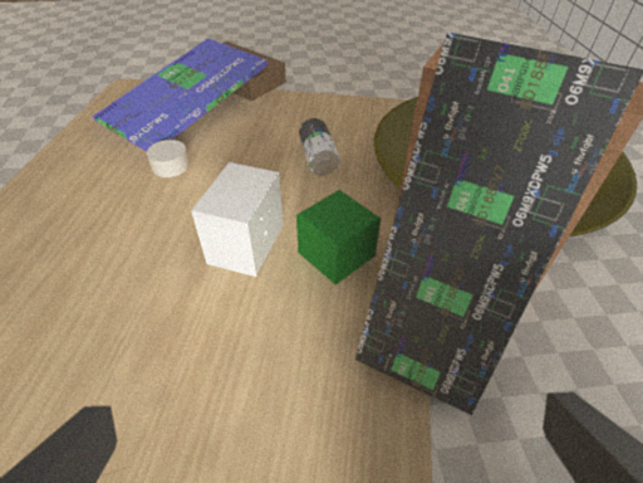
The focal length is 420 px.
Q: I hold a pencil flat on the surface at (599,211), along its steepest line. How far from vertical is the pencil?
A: About 56 deg.
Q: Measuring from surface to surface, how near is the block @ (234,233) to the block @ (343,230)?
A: About 2.5 cm.
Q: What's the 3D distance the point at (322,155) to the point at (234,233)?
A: About 15.0 cm.
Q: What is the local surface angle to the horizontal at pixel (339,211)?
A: About 0 deg.
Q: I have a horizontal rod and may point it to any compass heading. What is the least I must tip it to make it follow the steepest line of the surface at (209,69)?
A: About 10 deg.
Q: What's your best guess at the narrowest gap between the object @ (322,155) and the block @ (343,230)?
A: About 7.8 cm.
